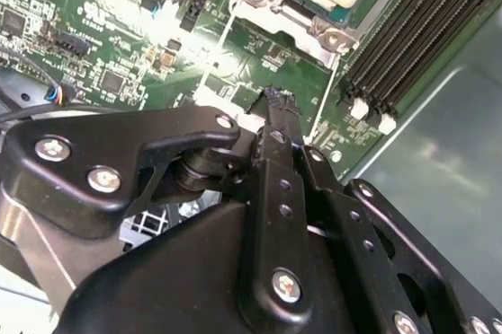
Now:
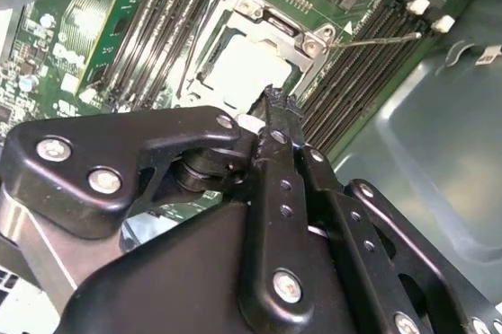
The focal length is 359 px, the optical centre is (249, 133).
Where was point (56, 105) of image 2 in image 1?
[81, 10]
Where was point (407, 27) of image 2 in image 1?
out of view
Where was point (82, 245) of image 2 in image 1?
on the gripper
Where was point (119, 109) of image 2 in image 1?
[163, 6]
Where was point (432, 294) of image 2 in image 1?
on the gripper
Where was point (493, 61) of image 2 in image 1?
out of view
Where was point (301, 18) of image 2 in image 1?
out of view
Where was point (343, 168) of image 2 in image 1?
[448, 87]
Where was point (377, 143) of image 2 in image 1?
out of view
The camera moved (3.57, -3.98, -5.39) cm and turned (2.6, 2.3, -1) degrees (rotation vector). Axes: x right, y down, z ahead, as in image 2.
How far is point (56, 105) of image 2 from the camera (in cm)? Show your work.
Same point in image 1: (81, 10)
Lens distortion: small
Without the rotation = (81, 10) rotated by (-2.6, -2.3, 1) degrees = (68, 23)
Disparity in y = 23 - 105 = -82 px
Pixels from centre = 23 - 133 = -110 px
Depth = (focal length * move down - pixels from centre * move ahead) / disparity = (359 * (-3.98) - (-110) * (-5.39)) / (-82) = (-1428.82 - 592.9) / (-82) = -2021.72 / (-82) = 24.7 cm
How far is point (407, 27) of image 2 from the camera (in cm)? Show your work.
Same point in image 1: out of view, so can't triangulate
Estimated depth ≈ 21.5 cm
